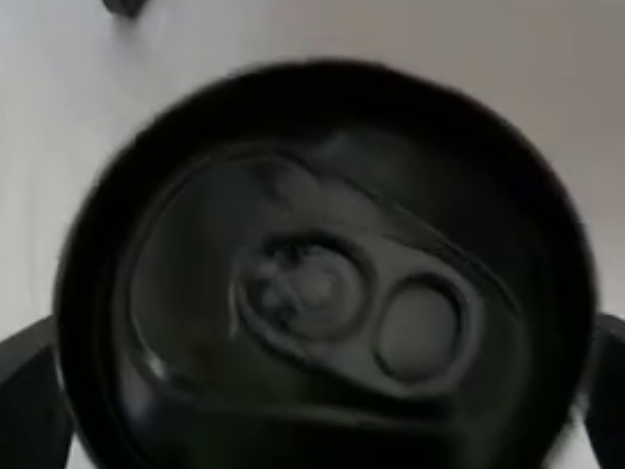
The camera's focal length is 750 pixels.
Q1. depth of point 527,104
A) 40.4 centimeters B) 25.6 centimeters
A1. B

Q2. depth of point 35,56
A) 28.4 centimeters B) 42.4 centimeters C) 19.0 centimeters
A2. A

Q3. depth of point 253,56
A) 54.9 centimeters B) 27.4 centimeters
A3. B

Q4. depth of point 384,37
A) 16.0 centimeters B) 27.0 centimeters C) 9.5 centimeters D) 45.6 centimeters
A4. B

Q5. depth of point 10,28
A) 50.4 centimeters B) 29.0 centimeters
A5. B

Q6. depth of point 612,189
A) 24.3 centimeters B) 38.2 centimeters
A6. A

